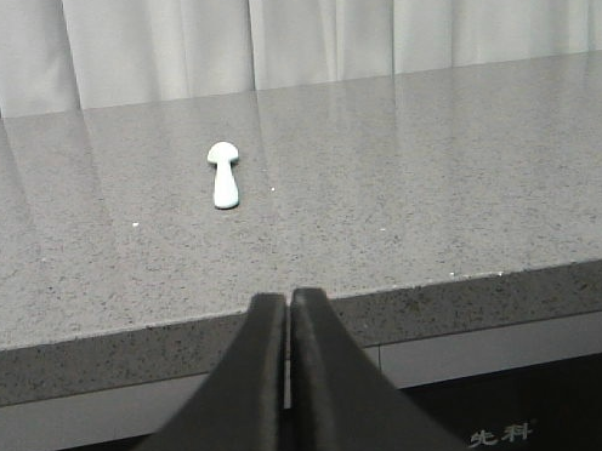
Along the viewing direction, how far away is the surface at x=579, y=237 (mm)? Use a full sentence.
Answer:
From where the picture was taken, the surface at x=579, y=237 is about 418mm away.
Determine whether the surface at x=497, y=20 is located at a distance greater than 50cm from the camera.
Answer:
yep
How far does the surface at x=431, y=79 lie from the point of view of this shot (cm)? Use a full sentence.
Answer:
Along the camera's viewing axis, the surface at x=431, y=79 is 91.1cm out.
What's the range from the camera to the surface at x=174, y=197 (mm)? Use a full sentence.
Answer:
The estimated depth of the surface at x=174, y=197 from the camera is 549mm.
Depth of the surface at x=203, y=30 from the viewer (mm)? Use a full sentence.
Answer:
The range from the camera to the surface at x=203, y=30 is 905mm.
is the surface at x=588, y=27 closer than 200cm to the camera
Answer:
yep
